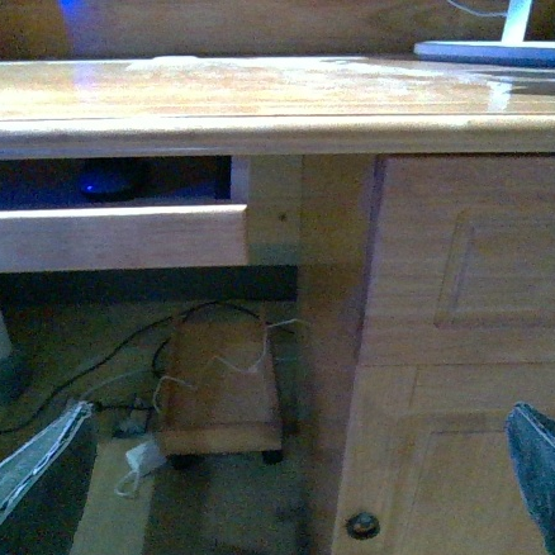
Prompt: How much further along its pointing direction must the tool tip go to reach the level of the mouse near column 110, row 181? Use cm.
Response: 28.3 cm

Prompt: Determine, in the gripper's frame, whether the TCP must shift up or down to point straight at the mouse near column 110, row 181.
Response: down

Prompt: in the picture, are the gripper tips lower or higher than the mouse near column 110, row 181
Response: lower

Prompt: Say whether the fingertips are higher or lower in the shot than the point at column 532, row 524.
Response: higher

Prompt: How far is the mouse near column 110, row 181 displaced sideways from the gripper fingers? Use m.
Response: 0.113 m to the left

